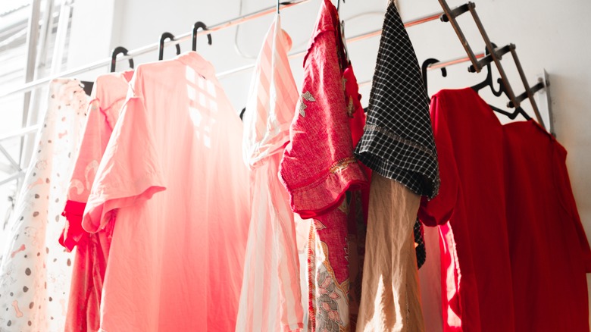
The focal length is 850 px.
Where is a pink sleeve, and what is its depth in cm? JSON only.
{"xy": [83, 173], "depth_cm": 169.5}
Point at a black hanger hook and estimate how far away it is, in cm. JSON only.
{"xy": [426, 67], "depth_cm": 184.3}
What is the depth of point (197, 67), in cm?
187.7
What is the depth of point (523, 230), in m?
1.711
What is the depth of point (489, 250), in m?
1.618
